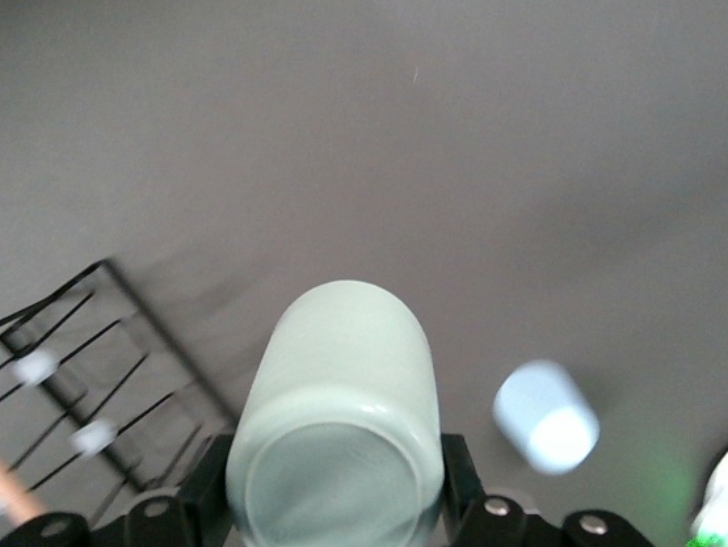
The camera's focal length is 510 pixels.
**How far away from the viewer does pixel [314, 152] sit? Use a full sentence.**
From the lens, pixel [314, 152] is about 45.9 centimeters away.

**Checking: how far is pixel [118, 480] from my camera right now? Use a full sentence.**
The scene depth at pixel [118, 480] is 51.4 centimeters.

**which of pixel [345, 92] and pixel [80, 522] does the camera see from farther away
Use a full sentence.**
Looking at pixel [345, 92] and pixel [80, 522], the one further back is pixel [345, 92].

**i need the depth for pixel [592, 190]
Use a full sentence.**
Judging by eye, pixel [592, 190] is 47.8 centimeters from the camera.

